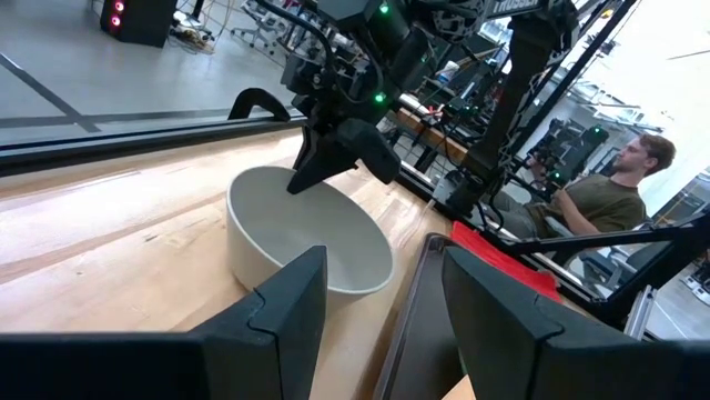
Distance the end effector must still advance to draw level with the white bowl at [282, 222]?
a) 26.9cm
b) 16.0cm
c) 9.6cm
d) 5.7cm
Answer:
a
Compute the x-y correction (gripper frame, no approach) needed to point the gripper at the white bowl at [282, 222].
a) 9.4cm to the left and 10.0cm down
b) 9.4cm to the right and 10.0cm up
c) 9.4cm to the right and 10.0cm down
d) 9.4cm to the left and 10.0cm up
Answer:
a
